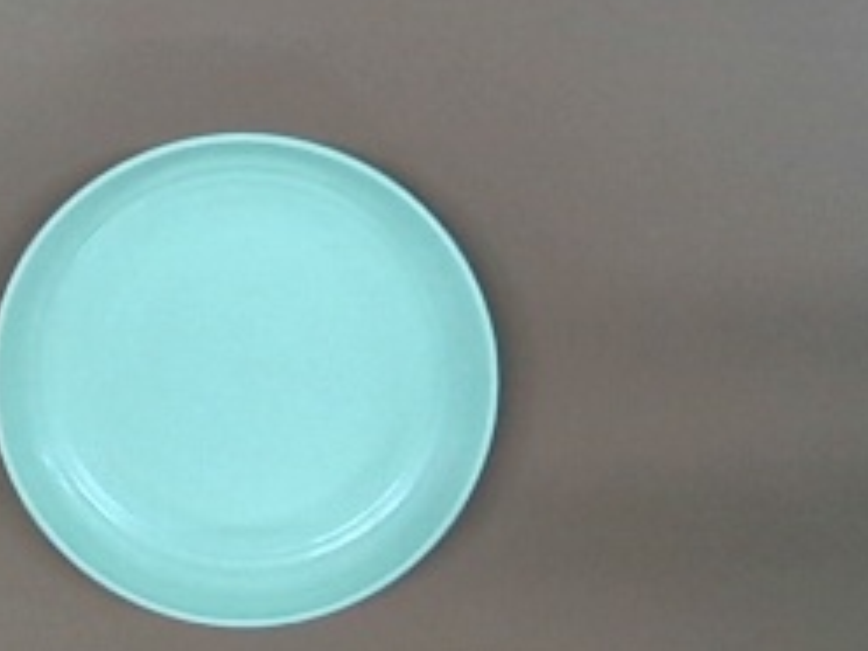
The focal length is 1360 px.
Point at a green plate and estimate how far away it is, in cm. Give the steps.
Pixel: (243, 376)
Edge pixels: (243, 134), (243, 628)
Span in pixels = 628 - 134 = 494 px
True span ≈ 20.1 cm
Distance from the camera = focal length * true span / span in pixels = 1360 * 20.1 / 494 = 55.3 cm
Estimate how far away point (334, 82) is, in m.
0.530
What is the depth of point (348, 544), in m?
0.558
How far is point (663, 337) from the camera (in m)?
0.547
